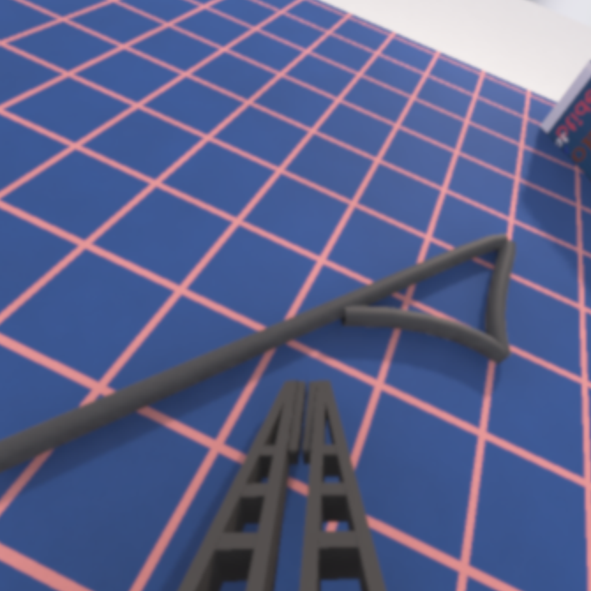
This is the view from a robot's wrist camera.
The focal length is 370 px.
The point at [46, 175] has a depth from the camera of 14.1 centimeters.
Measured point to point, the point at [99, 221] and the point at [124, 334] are 4.4 centimeters apart.
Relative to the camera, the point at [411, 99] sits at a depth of 20.4 centimeters.
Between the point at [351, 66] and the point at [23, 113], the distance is 16.5 centimeters.
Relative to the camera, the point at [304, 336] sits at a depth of 12.0 centimeters.
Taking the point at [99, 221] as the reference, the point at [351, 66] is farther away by 8.1 centimeters.
